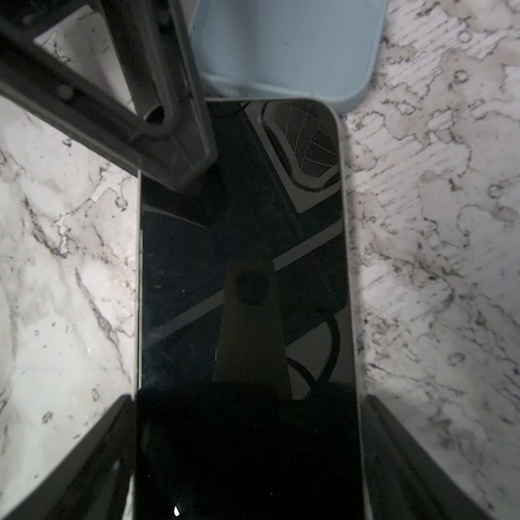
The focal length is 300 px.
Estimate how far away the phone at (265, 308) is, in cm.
9.9
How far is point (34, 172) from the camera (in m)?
0.130
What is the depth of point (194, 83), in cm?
7.3
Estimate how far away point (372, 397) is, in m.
0.090
